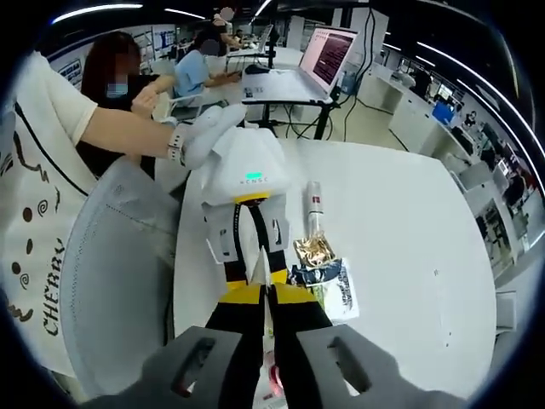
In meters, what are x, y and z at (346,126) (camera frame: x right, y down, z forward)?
(1.024, -1.048, 2.105)

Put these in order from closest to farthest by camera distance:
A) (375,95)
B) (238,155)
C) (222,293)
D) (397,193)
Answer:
1. (238,155)
2. (222,293)
3. (397,193)
4. (375,95)

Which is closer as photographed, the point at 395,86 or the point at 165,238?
the point at 165,238

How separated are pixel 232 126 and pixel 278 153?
38mm

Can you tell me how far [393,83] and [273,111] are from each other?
2.216 m

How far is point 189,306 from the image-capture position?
24.3 cm

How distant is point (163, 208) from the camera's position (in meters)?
0.317

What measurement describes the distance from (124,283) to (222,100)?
1634mm

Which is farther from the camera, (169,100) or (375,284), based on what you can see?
(169,100)

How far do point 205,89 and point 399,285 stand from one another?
1714 millimetres

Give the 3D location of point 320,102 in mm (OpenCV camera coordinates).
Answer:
(145, -291, 441)

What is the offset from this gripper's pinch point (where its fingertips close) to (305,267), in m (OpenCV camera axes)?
(0.051, 0.054, 0.171)

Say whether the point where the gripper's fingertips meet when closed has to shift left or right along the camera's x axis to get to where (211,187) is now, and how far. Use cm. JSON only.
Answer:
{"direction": "left", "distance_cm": 5.2}

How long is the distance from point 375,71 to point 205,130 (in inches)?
144.24

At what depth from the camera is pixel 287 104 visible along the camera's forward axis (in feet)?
1.458

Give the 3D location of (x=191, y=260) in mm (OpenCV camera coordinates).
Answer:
(-141, 100, 291)

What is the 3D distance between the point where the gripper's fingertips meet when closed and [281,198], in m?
0.083

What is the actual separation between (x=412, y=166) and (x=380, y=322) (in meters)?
0.588

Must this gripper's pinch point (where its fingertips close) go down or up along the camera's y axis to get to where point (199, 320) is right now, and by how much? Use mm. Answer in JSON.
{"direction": "down", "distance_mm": 132}

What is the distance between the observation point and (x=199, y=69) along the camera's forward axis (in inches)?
42.32

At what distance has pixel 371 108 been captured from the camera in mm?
2761

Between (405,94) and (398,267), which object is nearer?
(398,267)

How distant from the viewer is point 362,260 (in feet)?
1.025

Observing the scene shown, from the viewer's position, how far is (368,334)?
22.5 cm

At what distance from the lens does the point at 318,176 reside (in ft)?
1.429

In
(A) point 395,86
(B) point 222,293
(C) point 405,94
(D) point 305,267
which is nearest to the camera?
(B) point 222,293

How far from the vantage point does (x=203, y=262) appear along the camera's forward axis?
0.957 feet
